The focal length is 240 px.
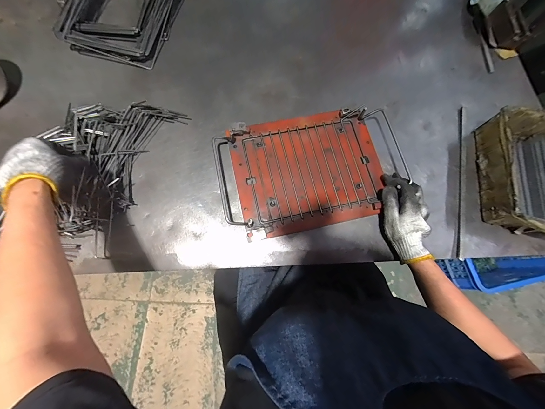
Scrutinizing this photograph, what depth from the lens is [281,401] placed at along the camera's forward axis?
0.18 m

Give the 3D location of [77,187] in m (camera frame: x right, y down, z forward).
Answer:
(-0.340, -0.030, 0.410)

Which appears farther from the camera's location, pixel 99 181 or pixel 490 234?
pixel 490 234

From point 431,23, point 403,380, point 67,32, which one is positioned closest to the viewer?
point 403,380

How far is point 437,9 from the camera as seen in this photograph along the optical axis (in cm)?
69.9

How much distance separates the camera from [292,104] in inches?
21.44

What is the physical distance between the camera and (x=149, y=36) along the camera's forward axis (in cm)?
54.8

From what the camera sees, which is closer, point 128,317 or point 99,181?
point 99,181

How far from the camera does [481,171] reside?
1.653 feet

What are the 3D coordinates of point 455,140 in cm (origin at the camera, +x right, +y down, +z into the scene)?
(41.5, -14.4, 53.3)

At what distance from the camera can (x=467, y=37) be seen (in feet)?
2.13

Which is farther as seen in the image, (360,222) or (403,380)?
(360,222)

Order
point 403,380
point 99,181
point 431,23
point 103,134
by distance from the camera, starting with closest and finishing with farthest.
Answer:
point 403,380 → point 99,181 → point 103,134 → point 431,23

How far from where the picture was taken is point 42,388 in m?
0.17

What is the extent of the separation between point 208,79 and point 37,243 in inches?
18.55

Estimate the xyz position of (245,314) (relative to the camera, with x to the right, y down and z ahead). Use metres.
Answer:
(-0.056, 0.229, 0.490)

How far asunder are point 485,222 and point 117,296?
52.12 inches

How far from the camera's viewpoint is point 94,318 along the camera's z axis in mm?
1020

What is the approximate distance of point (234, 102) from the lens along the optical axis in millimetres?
534

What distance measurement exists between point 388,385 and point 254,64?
0.63 m

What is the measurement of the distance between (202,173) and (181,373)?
94.6 cm

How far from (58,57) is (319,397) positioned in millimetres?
827

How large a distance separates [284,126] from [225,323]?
448mm
